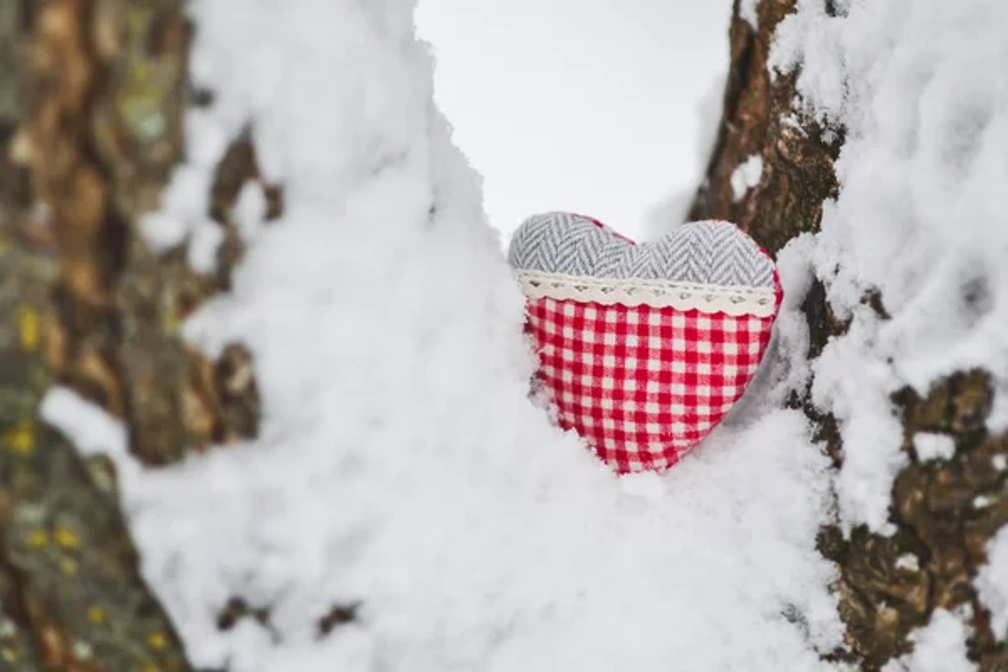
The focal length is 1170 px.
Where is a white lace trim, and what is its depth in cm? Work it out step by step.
Position in the image: (649, 294)
Endpoints: (518, 281), (773, 304)
Size in the image = sqrt((773 - 518)^2 + (304 - 281)^2) = 256 px
Real size: about 9.5 cm
Distance from the camera = focal length * real size / size in the image = 1170 * 9.5 / 256 = 43.4 cm
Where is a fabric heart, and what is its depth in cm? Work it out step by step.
Position in the image: (644, 330)
Endpoints: (509, 259), (748, 383)
Size in the image = sqrt((748 - 509)^2 + (383 - 259)^2) = 269 px
Real size: about 10.0 cm
Distance from the camera = focal length * real size / size in the image = 1170 * 10.0 / 269 = 43.5 cm
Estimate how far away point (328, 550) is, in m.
0.362
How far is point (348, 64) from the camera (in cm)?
35.4
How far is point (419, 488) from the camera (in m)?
0.375
